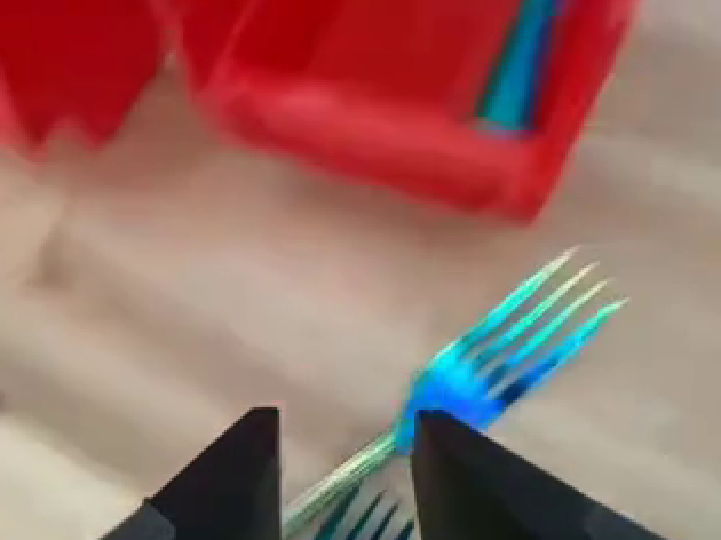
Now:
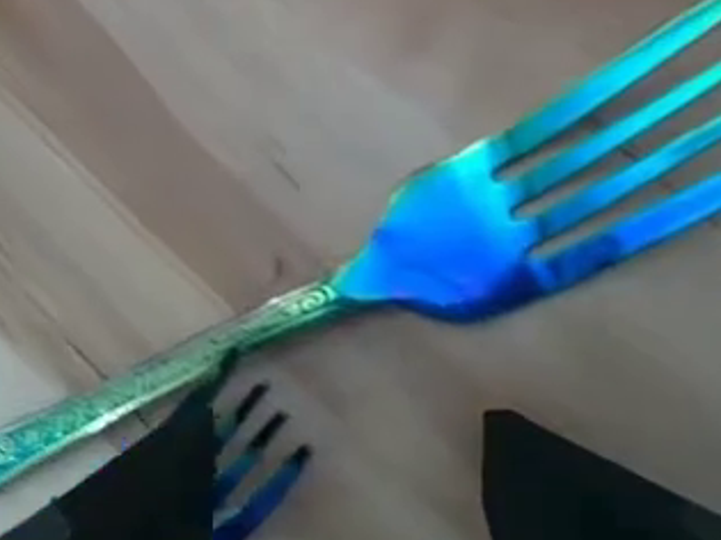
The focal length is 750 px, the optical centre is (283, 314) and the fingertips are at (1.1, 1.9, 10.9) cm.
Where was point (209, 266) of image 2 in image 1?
[311, 442]
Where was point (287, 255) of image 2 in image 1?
[356, 425]
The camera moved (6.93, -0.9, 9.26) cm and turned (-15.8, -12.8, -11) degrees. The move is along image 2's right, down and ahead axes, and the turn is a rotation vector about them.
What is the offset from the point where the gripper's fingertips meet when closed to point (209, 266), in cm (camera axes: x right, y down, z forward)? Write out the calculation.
In image 1: (311, 442)
Lens distortion: small
With the camera's turn undone = (311, 442) rotated by (15.8, 12.8, 11) degrees = (476, 254)
Disparity in x = 476 - 209 = 267 px
Pixels from centre = 476 - 283 = 193 px
Depth = (focal length * move right - pixels from centre * move ahead) / disparity = (750 * 6.93 - 193 * 9.26) / 267 = (5197.5 - 1787.18) / 267 = 3410.32 / 267 = 12.8 cm
Right of the camera = (x - centre x) * depth / focal length = (209 - 283) * 12.8 / 750 = -1.3 cm
Down from the camera = (y - centre y) * depth / focal length = (266 - 314) * 12.8 / 750 = -0.8 cm
From the fingertips = (right, down, depth) - fingertips = (-1.3, -0.8, 12.8) - (1.1, 1.9, 10.9) = (-2.4, -2.7, 1.9) cm
Between the fingers? no
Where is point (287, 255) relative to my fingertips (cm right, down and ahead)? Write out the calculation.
In image 1: (356, 425)
Lens distortion: small
With the camera's turn undone = (356, 425) rotated by (15.8, 12.8, 11) degrees = (527, 247)
Disparity in x = 527 - 287 = 240 px
Pixels from centre = 527 - 283 = 244 px
Depth = (focal length * move right - pixels from centre * move ahead) / disparity = (750 * 6.93 - 244 * 9.26) / 240 = (5197.5 - 2259.44) / 240 = 2938.06 / 240 = 12.2 cm
Right of the camera = (x - centre x) * depth / focal length = (287 - 283) * 12.2 / 750 = 0.1 cm
Down from the camera = (y - centre y) * depth / focal length = (255 - 314) * 12.2 / 750 = -1.0 cm
From the fingertips = (right, down, depth) - fingertips = (0.1, -1.0, 12.2) - (1.1, 1.9, 10.9) = (-1.0, -2.9, 1.3) cm
Between the fingers? no
